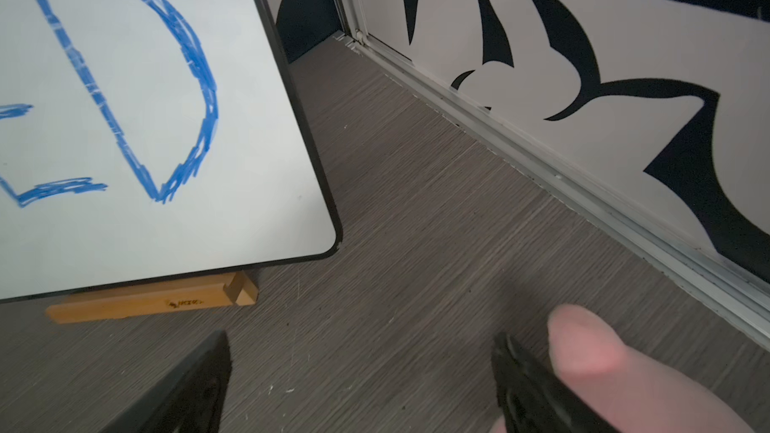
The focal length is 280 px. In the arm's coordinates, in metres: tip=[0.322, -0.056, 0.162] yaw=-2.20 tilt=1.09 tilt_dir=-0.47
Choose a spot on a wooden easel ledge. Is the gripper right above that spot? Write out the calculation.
Wooden easel ledge: pixel (225, 290)
Going straight down, the gripper lands at: (430, 370)
Offset right in the picture: about -0.160 m
Offset up in the picture: about 0.052 m
Picture right, in the arm's axes = (cos(yaw), sin(yaw)) = (cos(-2.20), sin(-2.20)) = (-0.589, -0.808)
Picture up, in the arm's axes = (-sin(yaw), cos(yaw)) = (0.808, -0.589)
Move = offset right * picture right + offset up * picture up = -0.160 * (-0.589, -0.808) + 0.052 * (0.808, -0.589) = (0.136, 0.099) m
Goal = tip + move = (0.322, -0.056) + (0.136, 0.099) = (0.458, 0.043) m
Length of the move = sqrt(0.136^2 + 0.099^2) = 0.168 m
Lined up (within 0.02 m)? 0.168 >= 0.02, so no
